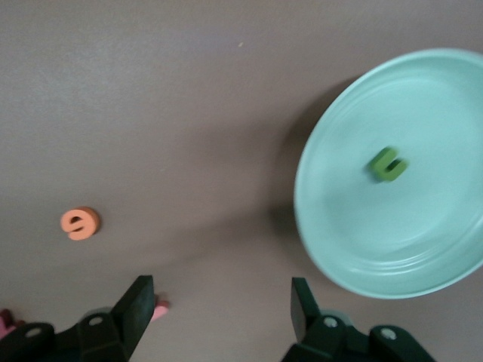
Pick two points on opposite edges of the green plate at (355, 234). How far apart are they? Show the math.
Real span ~ 19.2 cm
Edge pixels: (388, 61), (388, 299)
Apparent span = 299 - 61 = 238 px
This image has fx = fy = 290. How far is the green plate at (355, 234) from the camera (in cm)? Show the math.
Depth = focal length * real span / apparent span = 290 * 19.2 / 238 = 23.4 cm
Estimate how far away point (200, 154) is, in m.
0.231
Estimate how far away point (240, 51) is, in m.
0.214
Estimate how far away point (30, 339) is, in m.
0.098
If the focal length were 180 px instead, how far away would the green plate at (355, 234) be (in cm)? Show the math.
Depth = focal length * real span / apparent span = 180 * 19.2 / 238 = 14.5 cm
